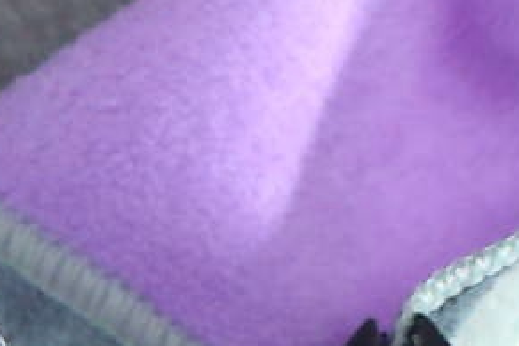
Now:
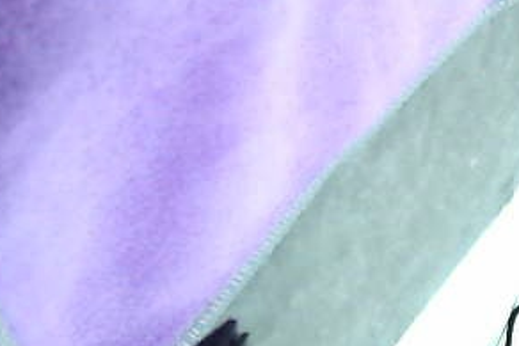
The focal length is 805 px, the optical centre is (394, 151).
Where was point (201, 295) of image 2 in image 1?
out of view
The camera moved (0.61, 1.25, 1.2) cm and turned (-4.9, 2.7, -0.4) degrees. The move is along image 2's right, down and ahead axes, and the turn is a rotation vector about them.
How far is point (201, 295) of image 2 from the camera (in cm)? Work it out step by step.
Match in image 1: out of view, so can't triangulate
Depth: about 19.5 cm
